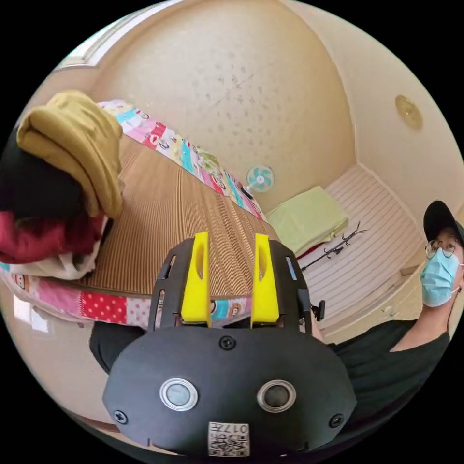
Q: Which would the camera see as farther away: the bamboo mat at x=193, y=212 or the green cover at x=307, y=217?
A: It would be the green cover.
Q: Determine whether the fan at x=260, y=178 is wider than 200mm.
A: yes
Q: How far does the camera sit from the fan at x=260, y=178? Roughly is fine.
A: It's about 163cm away.
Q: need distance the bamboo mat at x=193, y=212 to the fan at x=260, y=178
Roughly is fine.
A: Close to 129cm.
